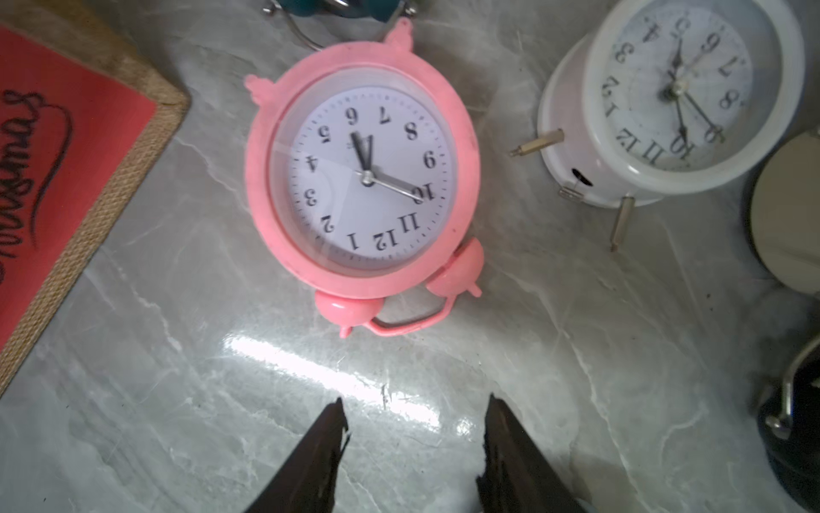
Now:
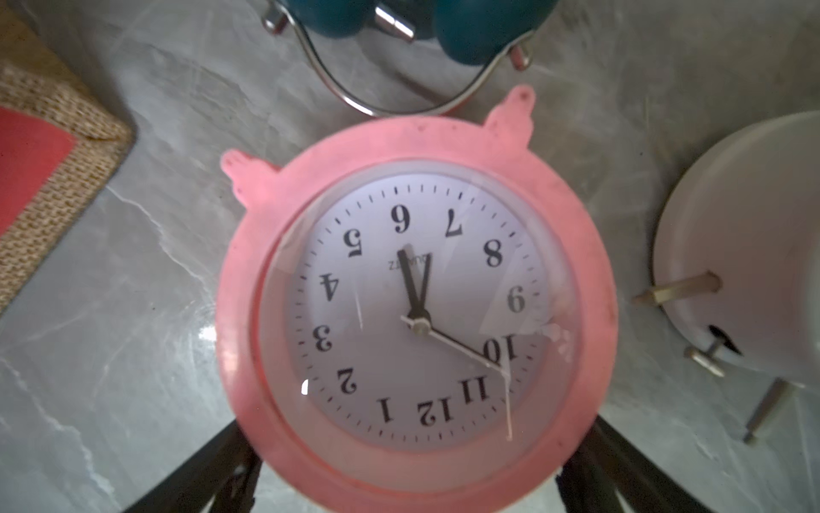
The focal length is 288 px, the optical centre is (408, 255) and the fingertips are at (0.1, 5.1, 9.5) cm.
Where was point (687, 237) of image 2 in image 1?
[547, 113]
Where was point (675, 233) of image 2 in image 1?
[543, 115]
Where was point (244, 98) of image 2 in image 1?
[255, 70]
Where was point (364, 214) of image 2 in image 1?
[329, 116]
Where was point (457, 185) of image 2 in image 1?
[383, 91]
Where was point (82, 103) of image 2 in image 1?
[161, 81]
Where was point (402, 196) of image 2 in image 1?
[351, 102]
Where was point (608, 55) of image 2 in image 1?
[487, 8]
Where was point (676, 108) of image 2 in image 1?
[540, 36]
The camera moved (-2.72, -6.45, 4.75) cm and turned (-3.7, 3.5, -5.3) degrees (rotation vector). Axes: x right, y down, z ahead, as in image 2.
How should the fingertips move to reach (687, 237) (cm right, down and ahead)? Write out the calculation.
Same point in image 1: (547, 113)
Lens distortion: small
Without the rotation = (547, 113) rotated by (3.7, -3.5, 5.3) degrees = (543, 107)
Shift in x = 543 - 687 = -144 px
Pixels from centre = 543 - 408 = 135 px
Depth = (focal length * move right - pixels from centre * move ahead) / shift = (288 * (-2.72) - 135 * 4.75) / (-144) = (-783.36 - 641.25) / (-144) = -1424.61 / (-144) = 9.9 cm
Right of the camera = (x - centre x) * depth / focal length = (687 - 408) * 9.9 / 288 = 9.6 cm
Down from the camera = (y - centre y) * depth / focal length = (237 - 255) * 9.9 / 288 = -0.6 cm
From the fingertips = (right, down, depth) - fingertips = (9.6, -0.6, 9.9) - (0.1, 5.1, 9.5) = (9.5, -5.7, 0.4) cm
Between the fingers? no
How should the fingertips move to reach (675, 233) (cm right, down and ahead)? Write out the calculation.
Same point in image 1: (543, 115)
Lens distortion: small
Without the rotation = (543, 115) rotated by (3.7, -3.5, 5.3) degrees = (539, 108)
Shift in x = 539 - 675 = -136 px
Pixels from centre = 539 - 408 = 131 px
Depth = (focal length * move right - pixels from centre * move ahead) / shift = (288 * (-2.72) - 131 * 4.75) / (-136) = (-783.36 - 622.25) / (-136) = -1405.61 / (-136) = 10.3 cm
Right of the camera = (x - centre x) * depth / focal length = (675 - 408) * 10.3 / 288 = 9.5 cm
Down from the camera = (y - centre y) * depth / focal length = (233 - 255) * 10.3 / 288 = -0.8 cm
From the fingertips = (right, down, depth) - fingertips = (9.5, -0.8, 10.3) - (0.1, 5.1, 9.5) = (9.4, -5.9, 0.8) cm
Between the fingers? no
